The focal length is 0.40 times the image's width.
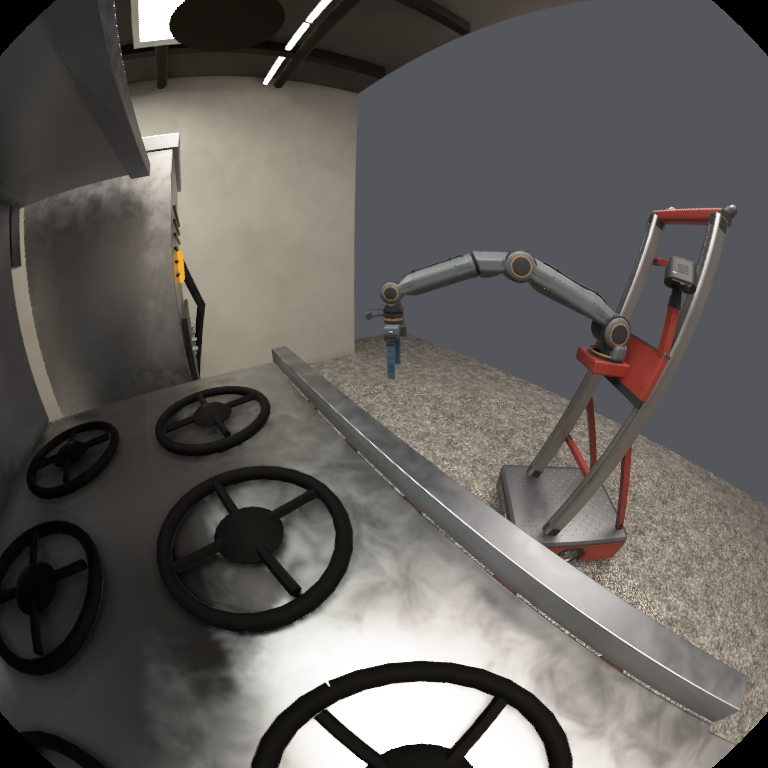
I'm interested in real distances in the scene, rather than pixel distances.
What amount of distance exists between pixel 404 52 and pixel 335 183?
4.929ft

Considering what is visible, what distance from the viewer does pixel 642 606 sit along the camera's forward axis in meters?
0.739

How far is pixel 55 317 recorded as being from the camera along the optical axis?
1.855ft

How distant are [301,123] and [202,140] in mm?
958

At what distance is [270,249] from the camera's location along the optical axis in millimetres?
2497

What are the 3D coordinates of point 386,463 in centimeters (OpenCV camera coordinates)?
(0.4, 12.3, 46.1)

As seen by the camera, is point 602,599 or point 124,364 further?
point 124,364

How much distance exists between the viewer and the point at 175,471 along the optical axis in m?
0.445

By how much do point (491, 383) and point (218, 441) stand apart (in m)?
2.709

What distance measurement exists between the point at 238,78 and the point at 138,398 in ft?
9.883

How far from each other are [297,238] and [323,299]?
694 millimetres

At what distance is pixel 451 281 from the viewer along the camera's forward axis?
902 mm

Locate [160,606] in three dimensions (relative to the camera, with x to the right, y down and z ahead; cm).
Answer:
(-26.7, 26.6, 22.3)

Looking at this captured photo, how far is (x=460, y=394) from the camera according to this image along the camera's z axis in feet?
8.608

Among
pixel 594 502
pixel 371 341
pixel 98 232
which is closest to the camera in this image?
pixel 98 232

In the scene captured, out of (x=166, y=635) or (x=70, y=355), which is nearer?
(x=166, y=635)

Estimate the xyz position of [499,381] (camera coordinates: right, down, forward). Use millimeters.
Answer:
(1154, -25, 2896)

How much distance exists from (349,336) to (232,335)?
4.258 feet

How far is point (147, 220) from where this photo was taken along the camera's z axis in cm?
67.2

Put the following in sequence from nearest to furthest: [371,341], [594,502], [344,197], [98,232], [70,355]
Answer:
1. [98,232]
2. [70,355]
3. [594,502]
4. [344,197]
5. [371,341]

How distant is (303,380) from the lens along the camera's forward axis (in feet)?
2.310

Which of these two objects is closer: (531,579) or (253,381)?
(531,579)

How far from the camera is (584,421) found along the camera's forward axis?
219.6cm
